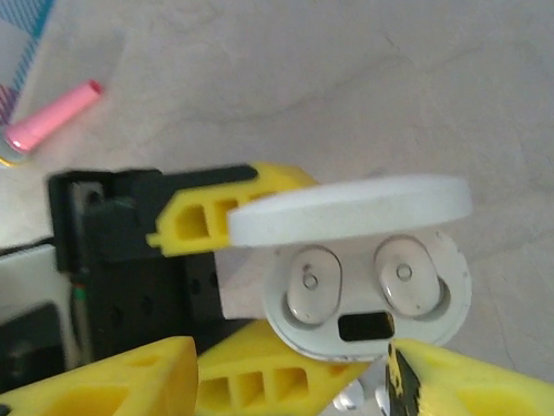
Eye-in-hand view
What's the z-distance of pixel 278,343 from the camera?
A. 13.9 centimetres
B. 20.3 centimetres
A
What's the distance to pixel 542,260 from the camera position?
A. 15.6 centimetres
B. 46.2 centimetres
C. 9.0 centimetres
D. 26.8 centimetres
D
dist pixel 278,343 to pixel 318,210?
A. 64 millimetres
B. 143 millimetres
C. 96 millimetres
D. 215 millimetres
A
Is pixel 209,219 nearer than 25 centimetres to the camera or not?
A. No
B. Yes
B
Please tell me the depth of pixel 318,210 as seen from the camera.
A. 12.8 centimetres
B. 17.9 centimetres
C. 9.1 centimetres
C
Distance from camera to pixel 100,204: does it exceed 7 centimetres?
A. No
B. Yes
B
